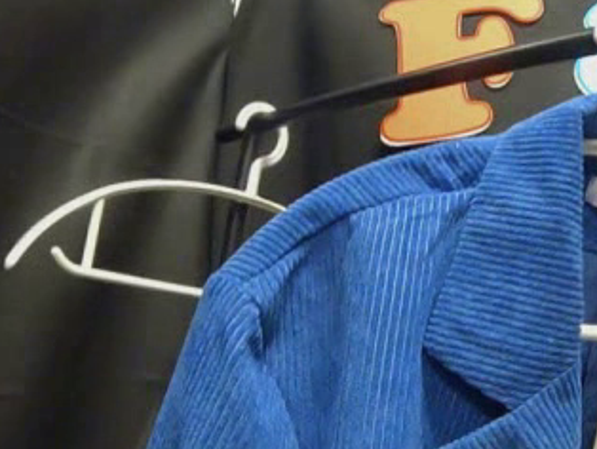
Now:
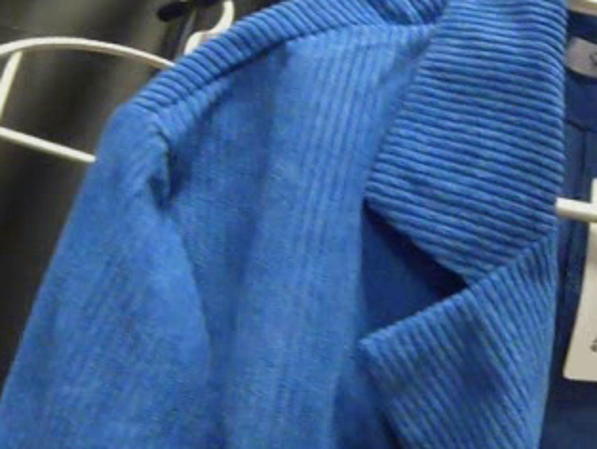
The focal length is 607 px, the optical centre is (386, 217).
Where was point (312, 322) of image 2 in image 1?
[389, 447]
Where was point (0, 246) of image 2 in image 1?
[81, 341]
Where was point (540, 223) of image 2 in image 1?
[565, 358]
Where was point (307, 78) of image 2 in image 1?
[370, 250]
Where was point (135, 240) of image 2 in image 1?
[241, 388]
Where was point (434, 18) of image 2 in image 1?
[472, 183]
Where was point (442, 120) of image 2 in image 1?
[483, 279]
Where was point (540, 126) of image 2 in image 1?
[562, 281]
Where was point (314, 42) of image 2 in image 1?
[373, 215]
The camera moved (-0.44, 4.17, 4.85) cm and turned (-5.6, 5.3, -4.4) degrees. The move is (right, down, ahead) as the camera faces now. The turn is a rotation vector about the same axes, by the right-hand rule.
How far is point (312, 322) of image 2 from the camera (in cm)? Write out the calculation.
Match in image 1: (389, 447)
Lens distortion: too large to triangulate
Estimated depth ≈ 17.9 cm
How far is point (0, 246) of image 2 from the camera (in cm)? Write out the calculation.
Match in image 1: (81, 341)
Lens distortion: too large to triangulate
Estimated depth ≈ 63.7 cm
